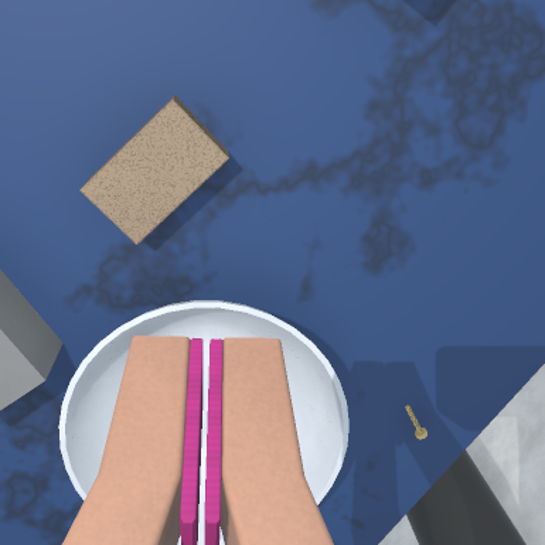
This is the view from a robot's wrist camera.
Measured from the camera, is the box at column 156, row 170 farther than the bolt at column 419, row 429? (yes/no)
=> no
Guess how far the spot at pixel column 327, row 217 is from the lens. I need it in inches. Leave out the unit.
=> 13.9
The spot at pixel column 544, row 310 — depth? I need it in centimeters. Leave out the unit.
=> 38.7
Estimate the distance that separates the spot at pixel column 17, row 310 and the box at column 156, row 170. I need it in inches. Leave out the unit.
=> 4.3
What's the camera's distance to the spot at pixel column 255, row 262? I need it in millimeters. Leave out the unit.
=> 359
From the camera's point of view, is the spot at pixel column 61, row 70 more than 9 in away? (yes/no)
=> yes
